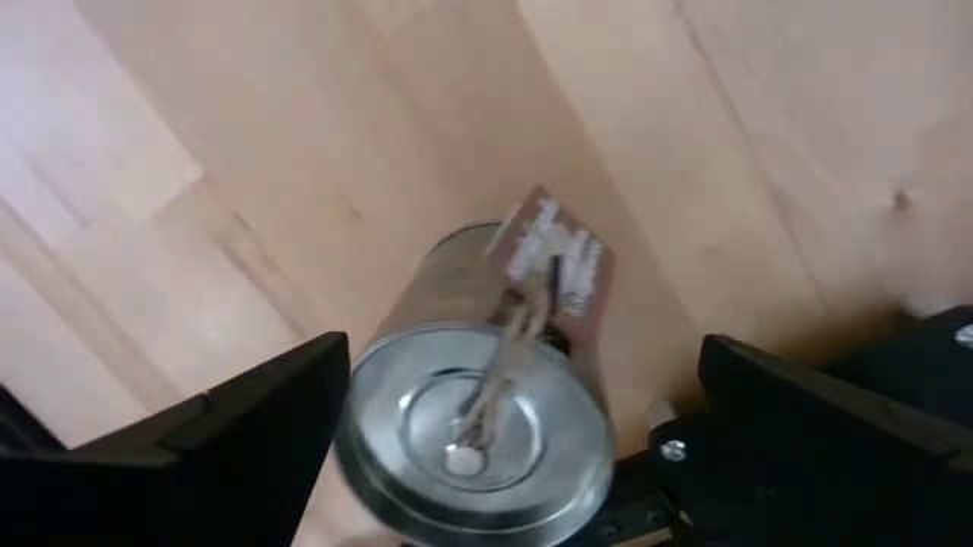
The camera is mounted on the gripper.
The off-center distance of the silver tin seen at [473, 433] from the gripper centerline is 13 mm left.
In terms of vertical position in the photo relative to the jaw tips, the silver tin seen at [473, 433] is further down.
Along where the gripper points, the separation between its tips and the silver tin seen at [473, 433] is 7 mm.
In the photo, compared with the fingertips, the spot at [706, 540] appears lower.
